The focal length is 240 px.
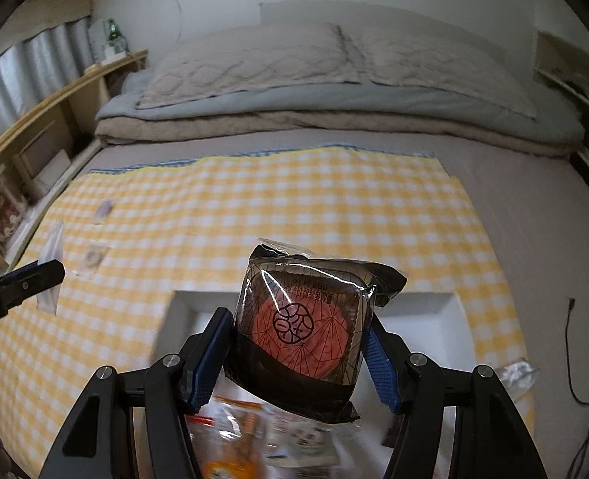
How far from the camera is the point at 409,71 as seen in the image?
0.523m

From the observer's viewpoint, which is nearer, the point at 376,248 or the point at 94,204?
the point at 376,248

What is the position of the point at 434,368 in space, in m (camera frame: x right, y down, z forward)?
(0.046, 0.042, 0.062)

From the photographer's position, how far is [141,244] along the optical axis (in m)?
0.350

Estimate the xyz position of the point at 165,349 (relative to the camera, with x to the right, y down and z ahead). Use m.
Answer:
(-0.133, 0.111, 0.207)

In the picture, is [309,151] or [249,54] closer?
[309,151]

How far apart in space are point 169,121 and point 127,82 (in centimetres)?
41.1

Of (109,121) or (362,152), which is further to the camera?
(109,121)

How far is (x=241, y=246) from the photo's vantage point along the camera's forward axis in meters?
0.331

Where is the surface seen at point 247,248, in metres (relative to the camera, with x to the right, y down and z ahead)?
(-0.063, 0.012, 0.328)

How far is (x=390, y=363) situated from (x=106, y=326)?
361mm

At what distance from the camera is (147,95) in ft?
1.905

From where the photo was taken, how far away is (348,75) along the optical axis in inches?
21.94

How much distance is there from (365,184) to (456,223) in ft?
0.550

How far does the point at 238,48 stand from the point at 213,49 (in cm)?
9.7

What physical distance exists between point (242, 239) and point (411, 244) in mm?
237

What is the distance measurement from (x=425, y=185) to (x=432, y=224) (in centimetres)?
9.6

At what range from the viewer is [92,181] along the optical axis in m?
0.465

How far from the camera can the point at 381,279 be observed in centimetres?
10.2

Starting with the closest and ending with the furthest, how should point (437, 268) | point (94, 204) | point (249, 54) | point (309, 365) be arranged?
point (309, 365) → point (437, 268) → point (94, 204) → point (249, 54)

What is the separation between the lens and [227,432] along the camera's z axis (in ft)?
0.531

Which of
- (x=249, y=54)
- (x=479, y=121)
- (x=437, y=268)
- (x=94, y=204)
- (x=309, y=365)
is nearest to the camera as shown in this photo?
(x=309, y=365)

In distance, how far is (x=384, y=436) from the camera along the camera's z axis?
16.5 centimetres
